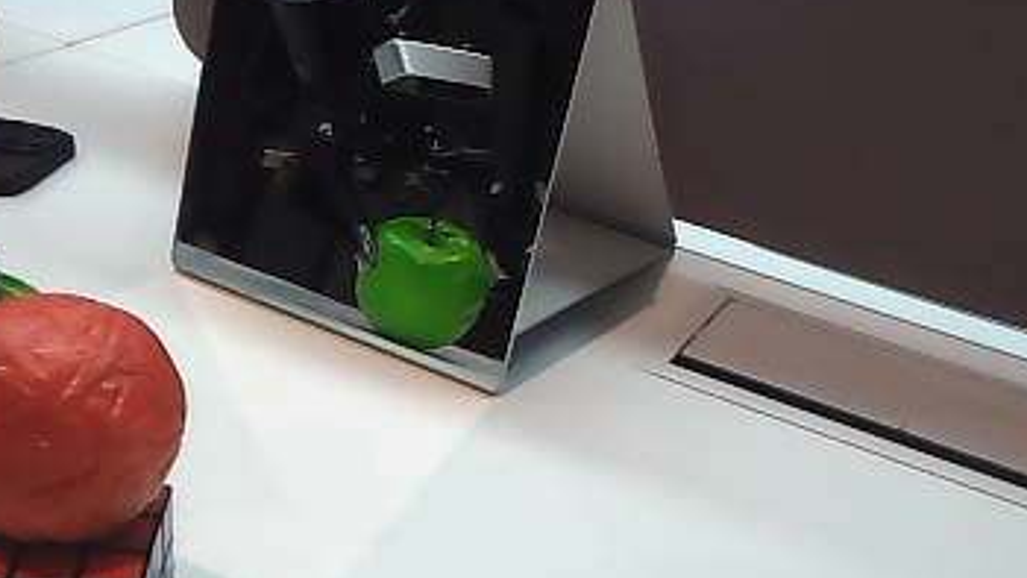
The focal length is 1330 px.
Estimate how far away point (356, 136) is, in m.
0.638
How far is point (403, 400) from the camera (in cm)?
62.0
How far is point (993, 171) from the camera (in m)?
0.706
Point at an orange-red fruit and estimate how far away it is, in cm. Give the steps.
Position in the image: (51, 397)
Edge pixels: (49, 294), (49, 538)
Span in the image = 538 - 294 = 244 px
True span: about 7.2 cm
Depth = focal length * true span / span in the image = 1330 * 7.2 / 244 = 39.2 cm
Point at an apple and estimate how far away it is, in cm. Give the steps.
Position in the image: (424, 289)
Edge pixels: (400, 338), (448, 225)
Span in the image = sqrt((448 - 400)^2 + (338 - 225)^2) = 123 px
True span: about 6.1 cm
Depth = focal length * true span / span in the image = 1330 * 6.1 / 123 = 66.0 cm
